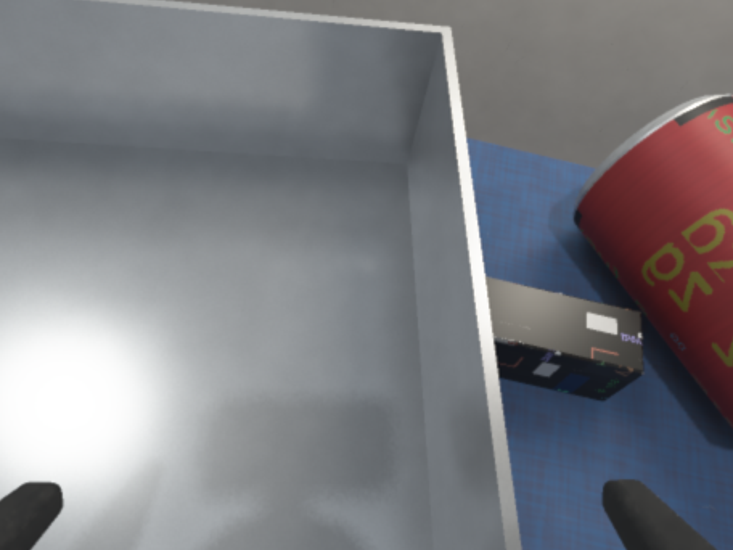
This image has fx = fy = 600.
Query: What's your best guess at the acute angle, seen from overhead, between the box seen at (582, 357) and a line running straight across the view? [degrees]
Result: ~11 degrees
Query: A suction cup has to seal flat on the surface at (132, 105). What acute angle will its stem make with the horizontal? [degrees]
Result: ~0 degrees
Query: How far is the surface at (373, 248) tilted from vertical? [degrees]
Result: ~90 degrees
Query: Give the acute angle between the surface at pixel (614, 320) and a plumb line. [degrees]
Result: ~90 degrees
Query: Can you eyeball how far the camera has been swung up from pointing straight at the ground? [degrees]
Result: ~30 degrees
